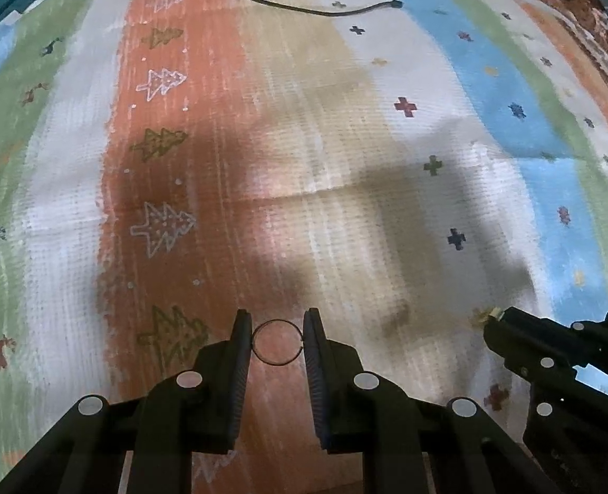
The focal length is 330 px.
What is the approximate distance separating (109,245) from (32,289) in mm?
65

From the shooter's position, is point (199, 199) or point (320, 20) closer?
point (199, 199)

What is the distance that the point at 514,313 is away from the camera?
5.72 inches

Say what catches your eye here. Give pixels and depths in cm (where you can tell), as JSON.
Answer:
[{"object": "black cable", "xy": [298, 9]}, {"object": "striped cloth", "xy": [376, 156], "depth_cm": 21.4}, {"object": "thin dark ring", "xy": [278, 342]}]

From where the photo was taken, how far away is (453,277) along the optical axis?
0.196m

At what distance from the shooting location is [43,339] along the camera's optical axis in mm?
146

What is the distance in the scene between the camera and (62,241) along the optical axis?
0.166 m

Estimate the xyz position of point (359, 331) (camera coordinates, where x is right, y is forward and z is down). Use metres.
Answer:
(0.032, 0.177, 0.048)

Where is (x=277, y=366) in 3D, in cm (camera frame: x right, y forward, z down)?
(-1.4, 16.5, 6.4)

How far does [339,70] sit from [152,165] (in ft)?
0.547

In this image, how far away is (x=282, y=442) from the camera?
15.1cm

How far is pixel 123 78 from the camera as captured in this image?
0.214 meters

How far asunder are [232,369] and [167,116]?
0.196 metres

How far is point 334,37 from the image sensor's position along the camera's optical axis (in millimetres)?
255

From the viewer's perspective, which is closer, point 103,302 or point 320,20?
point 103,302

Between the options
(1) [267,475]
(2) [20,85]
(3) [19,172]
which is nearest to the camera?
(1) [267,475]

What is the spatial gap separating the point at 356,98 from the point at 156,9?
23.5 cm

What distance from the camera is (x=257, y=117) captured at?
0.215 meters
